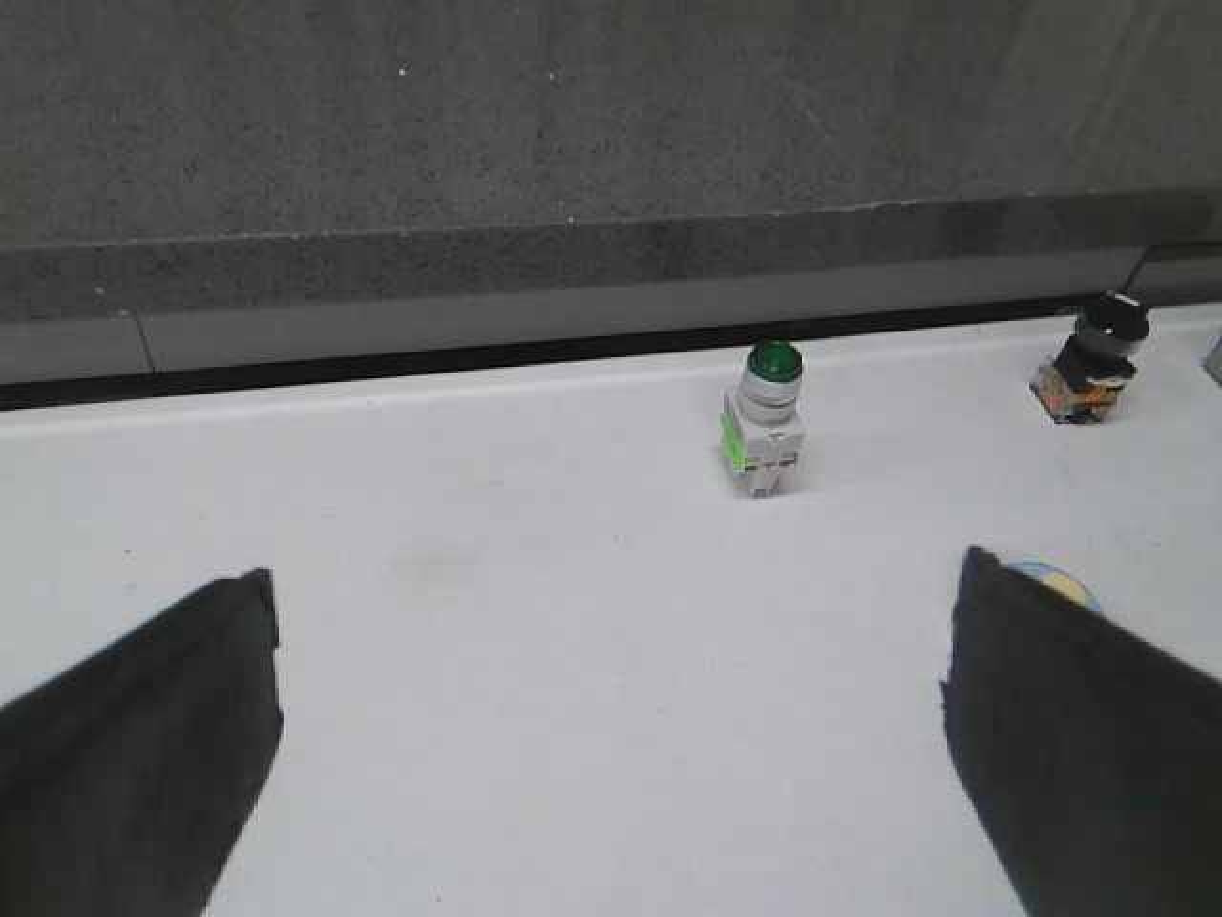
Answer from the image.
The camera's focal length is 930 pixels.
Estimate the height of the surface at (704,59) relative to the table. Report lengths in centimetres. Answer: 9.5 centimetres.
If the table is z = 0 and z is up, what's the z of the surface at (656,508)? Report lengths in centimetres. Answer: 0.0 centimetres.
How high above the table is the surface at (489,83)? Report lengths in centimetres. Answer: 9.5 centimetres.
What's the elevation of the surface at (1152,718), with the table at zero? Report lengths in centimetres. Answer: 29.1 centimetres.
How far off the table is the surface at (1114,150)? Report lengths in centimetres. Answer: 9.6 centimetres.
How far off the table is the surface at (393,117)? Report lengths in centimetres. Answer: 9.5 centimetres.
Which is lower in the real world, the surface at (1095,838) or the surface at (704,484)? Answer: The surface at (704,484).
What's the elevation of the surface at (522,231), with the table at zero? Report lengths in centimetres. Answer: 9.3 centimetres.
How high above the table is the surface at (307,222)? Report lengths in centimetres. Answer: 9.6 centimetres.
